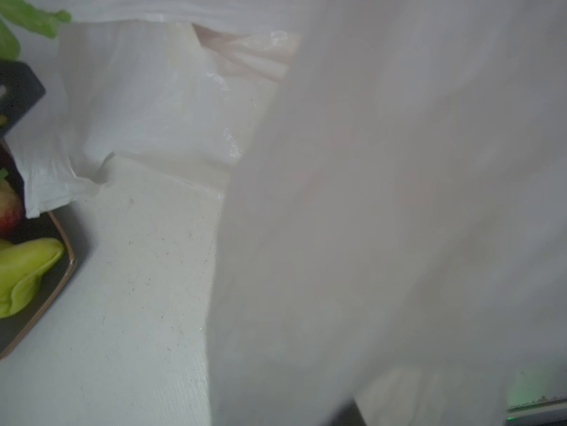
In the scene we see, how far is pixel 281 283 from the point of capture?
19.1 cm

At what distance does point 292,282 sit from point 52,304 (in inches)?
10.65

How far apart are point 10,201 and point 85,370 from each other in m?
0.176

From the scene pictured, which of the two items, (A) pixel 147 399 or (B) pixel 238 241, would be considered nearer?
(B) pixel 238 241

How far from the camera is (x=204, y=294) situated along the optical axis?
0.701 ft

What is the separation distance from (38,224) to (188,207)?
0.160m

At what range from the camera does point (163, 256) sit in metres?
0.223

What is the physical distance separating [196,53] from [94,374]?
31.3 cm

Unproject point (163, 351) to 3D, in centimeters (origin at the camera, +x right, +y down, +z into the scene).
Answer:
(-11.6, 12.6, 22.7)

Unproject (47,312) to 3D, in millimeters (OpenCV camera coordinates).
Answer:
(-259, 103, 261)

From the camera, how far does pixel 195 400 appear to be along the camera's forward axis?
22.0 cm

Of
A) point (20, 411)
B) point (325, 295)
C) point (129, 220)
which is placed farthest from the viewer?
point (20, 411)

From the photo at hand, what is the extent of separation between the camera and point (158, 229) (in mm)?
223

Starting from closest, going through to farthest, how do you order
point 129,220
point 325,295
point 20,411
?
1. point 325,295
2. point 129,220
3. point 20,411

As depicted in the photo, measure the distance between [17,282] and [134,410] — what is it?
157mm

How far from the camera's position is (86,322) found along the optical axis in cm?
24.8

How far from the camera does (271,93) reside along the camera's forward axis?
0.189m

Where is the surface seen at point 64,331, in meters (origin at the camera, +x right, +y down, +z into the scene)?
(-0.238, 0.120, 0.256)

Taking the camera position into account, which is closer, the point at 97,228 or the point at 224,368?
the point at 224,368

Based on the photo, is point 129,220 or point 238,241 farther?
point 129,220

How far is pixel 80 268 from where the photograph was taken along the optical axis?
0.247 meters

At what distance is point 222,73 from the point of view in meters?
0.193

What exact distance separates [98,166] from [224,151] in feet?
0.449
